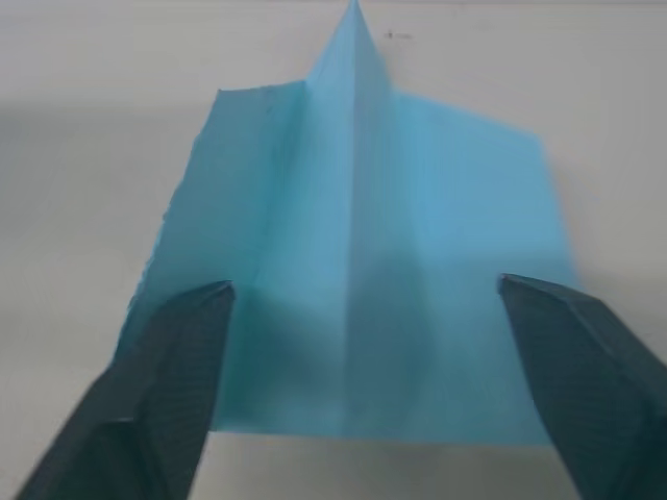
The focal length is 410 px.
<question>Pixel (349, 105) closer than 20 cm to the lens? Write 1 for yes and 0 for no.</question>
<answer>1</answer>
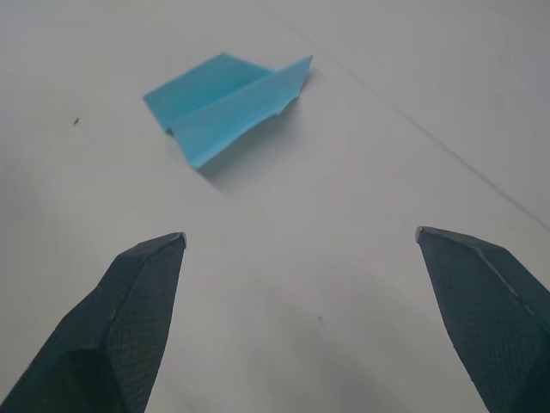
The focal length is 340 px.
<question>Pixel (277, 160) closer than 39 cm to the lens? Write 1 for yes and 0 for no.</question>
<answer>1</answer>
